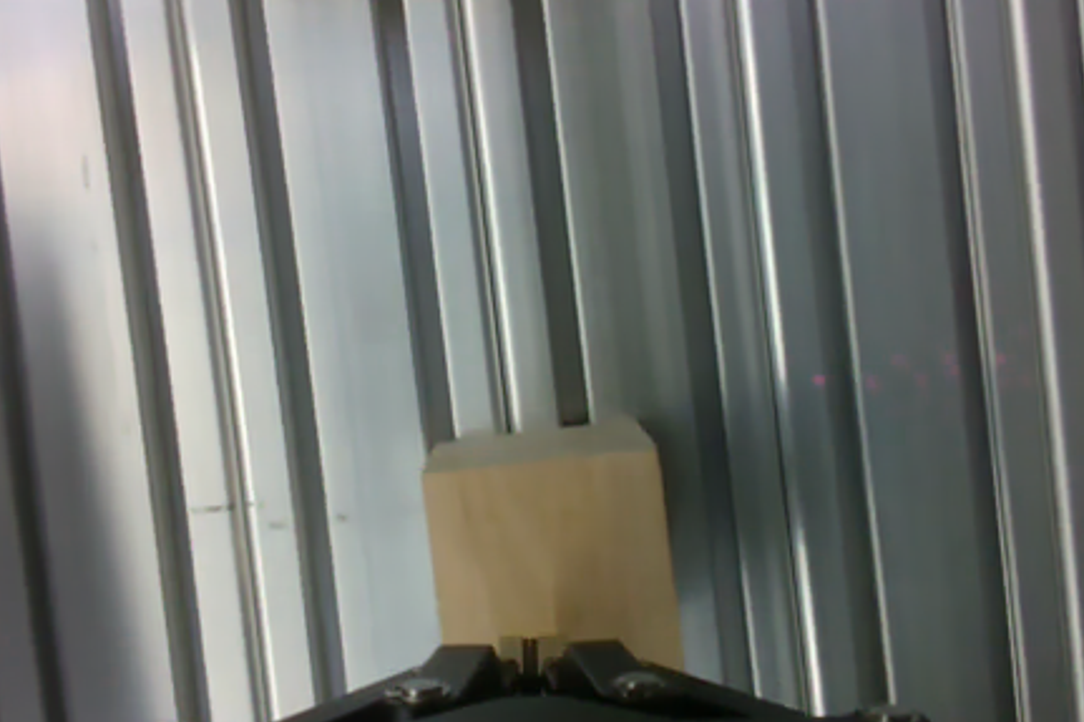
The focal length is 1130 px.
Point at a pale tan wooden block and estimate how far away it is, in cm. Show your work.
Location: (547, 504)
Endpoints: (436, 568), (668, 541)
Size in the image = sqrt((668 - 436)**2 + (568 - 541)**2) = 234 px
Physical size ~ 5.6 cm
Depth = focal length * physical size / size in the image = 1130 * 5.6 / 234 = 27.0 cm
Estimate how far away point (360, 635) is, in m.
0.335
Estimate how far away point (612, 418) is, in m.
0.333
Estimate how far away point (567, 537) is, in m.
0.272
